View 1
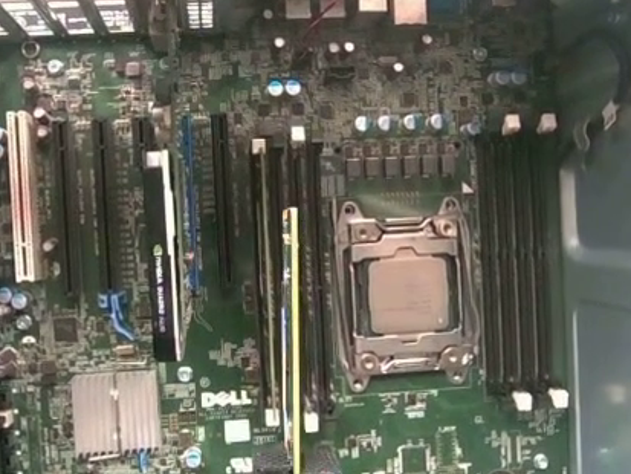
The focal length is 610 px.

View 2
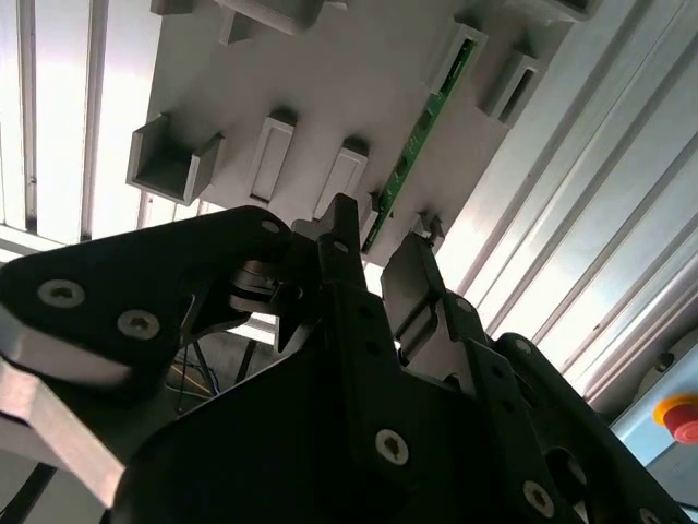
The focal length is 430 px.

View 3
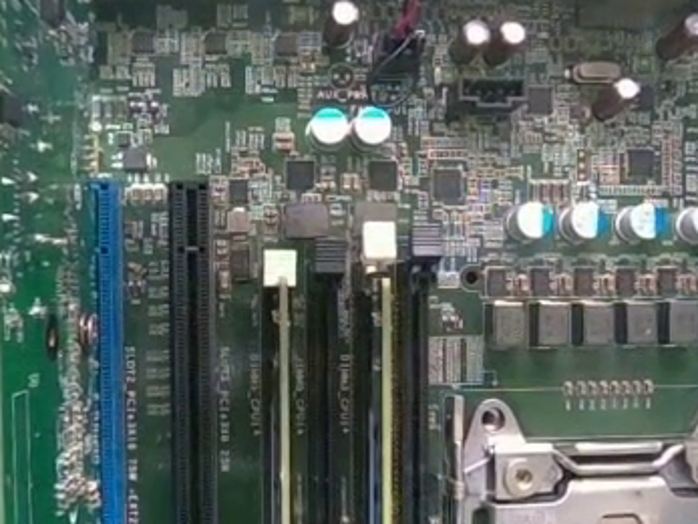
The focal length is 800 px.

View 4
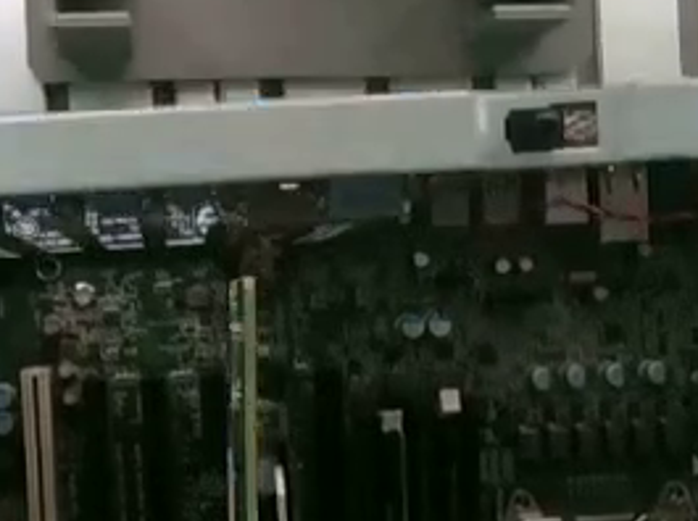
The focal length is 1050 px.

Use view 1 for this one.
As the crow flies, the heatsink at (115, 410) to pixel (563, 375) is 245 millimetres.
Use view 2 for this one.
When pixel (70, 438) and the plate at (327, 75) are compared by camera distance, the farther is the plate at (327, 75).
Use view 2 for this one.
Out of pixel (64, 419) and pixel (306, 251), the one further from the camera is pixel (306, 251).
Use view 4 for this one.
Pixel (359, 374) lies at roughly 374 millimetres from the camera.
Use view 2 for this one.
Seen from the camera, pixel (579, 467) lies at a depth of 94 millimetres.
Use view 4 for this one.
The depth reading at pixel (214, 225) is 295 millimetres.
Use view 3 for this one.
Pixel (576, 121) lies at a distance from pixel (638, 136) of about 15 millimetres.
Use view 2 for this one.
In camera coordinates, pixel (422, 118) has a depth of 250 millimetres.
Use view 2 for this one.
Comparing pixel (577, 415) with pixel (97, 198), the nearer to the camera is pixel (577, 415).
